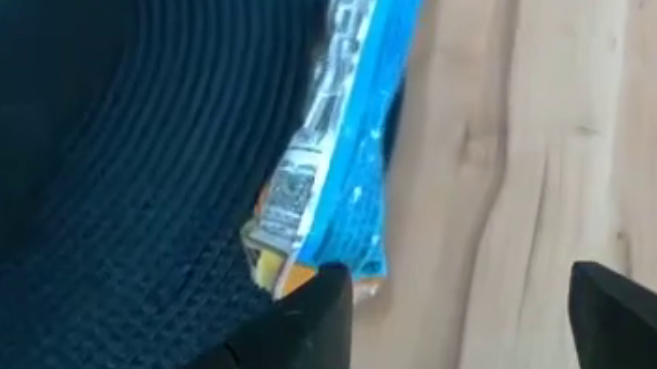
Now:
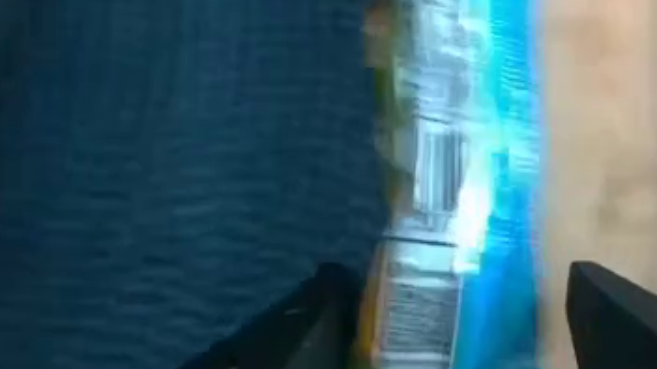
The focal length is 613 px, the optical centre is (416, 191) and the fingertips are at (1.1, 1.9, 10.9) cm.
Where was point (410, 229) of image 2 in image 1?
[298, 141]
